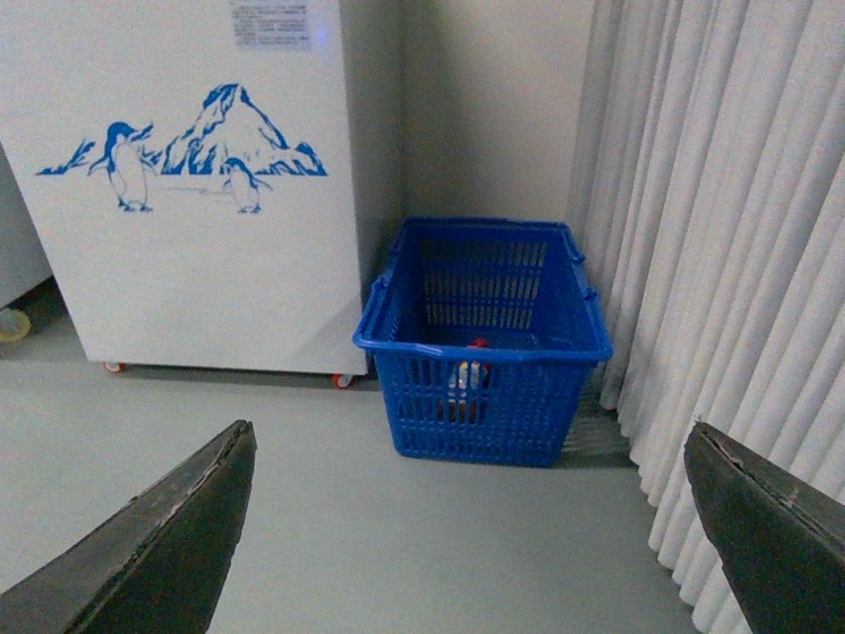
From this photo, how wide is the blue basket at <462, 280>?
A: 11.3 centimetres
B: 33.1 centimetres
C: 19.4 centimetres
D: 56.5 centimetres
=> B
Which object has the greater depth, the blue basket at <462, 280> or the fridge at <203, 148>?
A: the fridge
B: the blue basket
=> B
